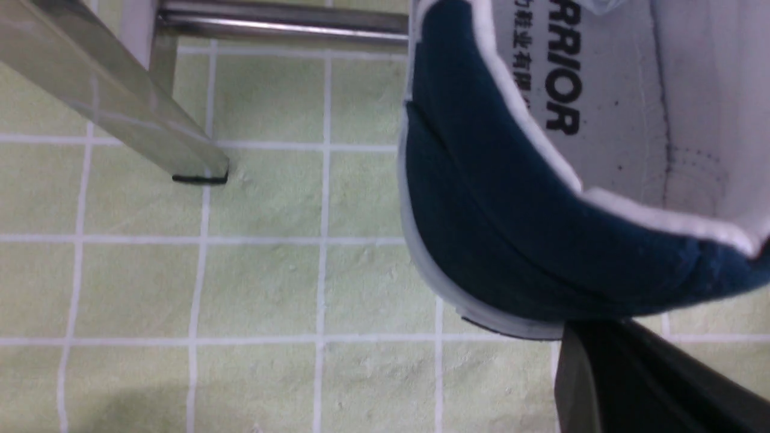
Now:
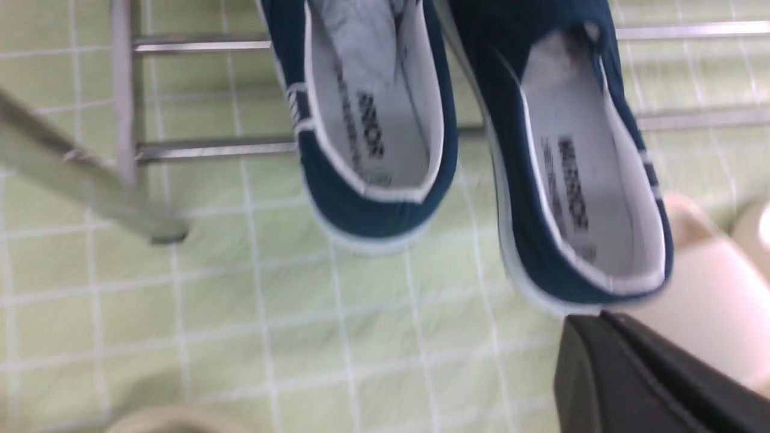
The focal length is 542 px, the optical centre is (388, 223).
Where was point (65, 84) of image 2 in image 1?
out of view
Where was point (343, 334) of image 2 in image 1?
[443, 368]
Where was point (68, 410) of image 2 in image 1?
[18, 414]
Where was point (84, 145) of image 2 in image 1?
[99, 19]
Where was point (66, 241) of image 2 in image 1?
[52, 159]
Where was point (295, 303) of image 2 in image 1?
[376, 307]
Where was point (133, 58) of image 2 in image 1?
out of view
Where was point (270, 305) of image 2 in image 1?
[338, 303]
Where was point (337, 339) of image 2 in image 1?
[433, 374]
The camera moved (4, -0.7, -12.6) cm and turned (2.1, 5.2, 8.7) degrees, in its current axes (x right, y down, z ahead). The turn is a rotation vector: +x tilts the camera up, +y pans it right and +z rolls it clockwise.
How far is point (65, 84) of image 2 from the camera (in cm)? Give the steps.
Same point in image 1: out of view, so can't triangulate
Estimated depth ≈ 35.0 cm
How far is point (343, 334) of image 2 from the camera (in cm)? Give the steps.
Same point in image 1: (443, 368)
Lens distortion: small
Corrected for the turn = (443, 368) rotated by (-2.1, -5.2, -8.7) degrees = (417, 382)
Shift in x = 417 − 343 = 74 px
Pixels from centre = 417 − 388 = 29 px
Depth = (focal length × move right − pixels from centre × move ahead) ÷ shift = (542 × 4 − 29 × (-12.6)) ÷ 74 = (2168 − (-365.4)) ÷ 74 = 2533.4 ÷ 74 = 34.2 cm
